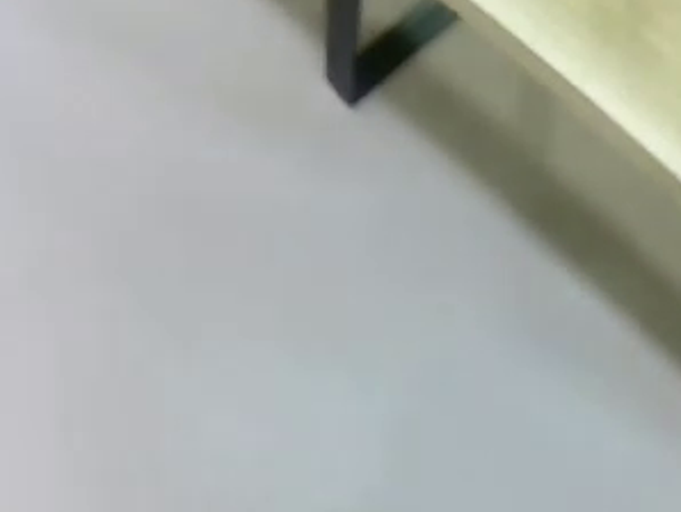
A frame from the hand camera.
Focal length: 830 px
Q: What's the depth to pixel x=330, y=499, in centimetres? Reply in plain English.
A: Relative to the camera, pixel x=330, y=499 sits at a depth of 41.6 cm.
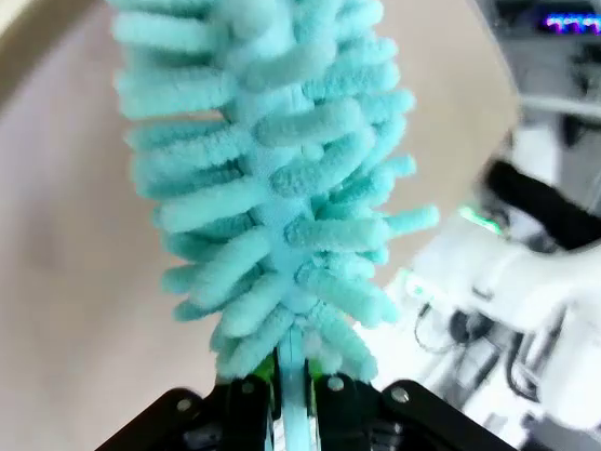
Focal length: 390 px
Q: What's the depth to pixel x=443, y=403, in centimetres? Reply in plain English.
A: Relative to the camera, pixel x=443, y=403 sits at a depth of 9.5 cm.
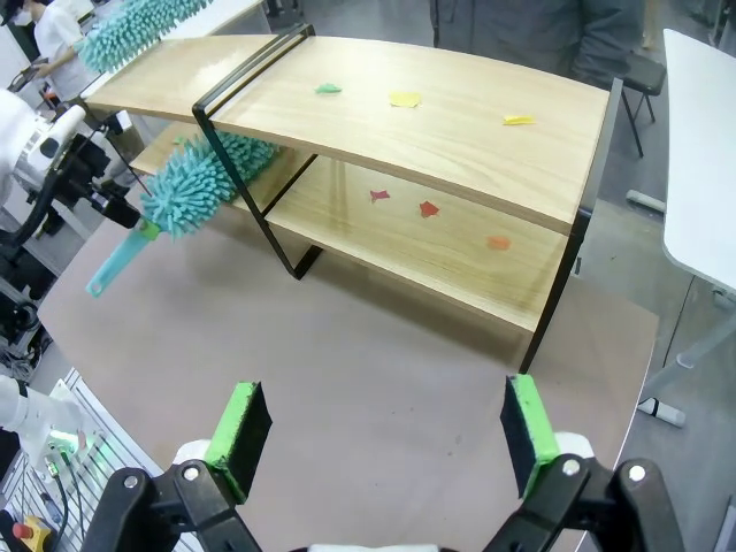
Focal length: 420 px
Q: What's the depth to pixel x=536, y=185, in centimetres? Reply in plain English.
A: Relative to the camera, pixel x=536, y=185 sits at a depth of 29.6 cm.
